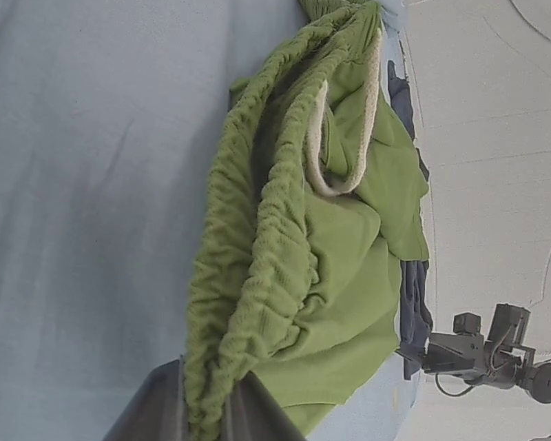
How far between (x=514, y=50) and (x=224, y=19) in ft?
4.13

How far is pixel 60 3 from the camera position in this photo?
0.249 feet

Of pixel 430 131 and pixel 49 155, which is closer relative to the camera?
pixel 49 155

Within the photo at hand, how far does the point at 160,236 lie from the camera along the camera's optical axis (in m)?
0.11

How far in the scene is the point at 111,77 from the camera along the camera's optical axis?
9.5 cm

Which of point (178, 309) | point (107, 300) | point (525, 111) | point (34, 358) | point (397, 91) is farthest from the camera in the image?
point (525, 111)

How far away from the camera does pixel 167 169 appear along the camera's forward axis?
118 mm

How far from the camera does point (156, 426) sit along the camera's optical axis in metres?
0.06

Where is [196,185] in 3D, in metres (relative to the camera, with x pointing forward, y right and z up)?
(0.132, -0.030, 0.013)

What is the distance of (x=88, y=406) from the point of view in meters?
0.08

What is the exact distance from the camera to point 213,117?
0.14 metres

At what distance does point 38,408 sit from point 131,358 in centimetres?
3.2

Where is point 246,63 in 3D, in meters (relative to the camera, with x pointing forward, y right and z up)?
(0.173, -0.013, 0.081)

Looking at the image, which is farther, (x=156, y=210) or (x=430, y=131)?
(x=430, y=131)

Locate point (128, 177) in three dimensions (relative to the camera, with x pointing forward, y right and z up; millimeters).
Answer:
(102, -44, 13)

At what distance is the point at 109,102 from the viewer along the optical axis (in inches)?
3.71

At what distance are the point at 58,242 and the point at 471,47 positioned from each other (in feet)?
4.49

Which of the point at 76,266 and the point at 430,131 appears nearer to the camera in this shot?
the point at 76,266

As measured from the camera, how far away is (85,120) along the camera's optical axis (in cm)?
8.6

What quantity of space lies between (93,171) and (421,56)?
134.3 cm

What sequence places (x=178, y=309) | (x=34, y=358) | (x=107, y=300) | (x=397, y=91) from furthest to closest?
(x=397, y=91) > (x=178, y=309) > (x=107, y=300) > (x=34, y=358)

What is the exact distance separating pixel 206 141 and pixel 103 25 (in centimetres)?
6.1
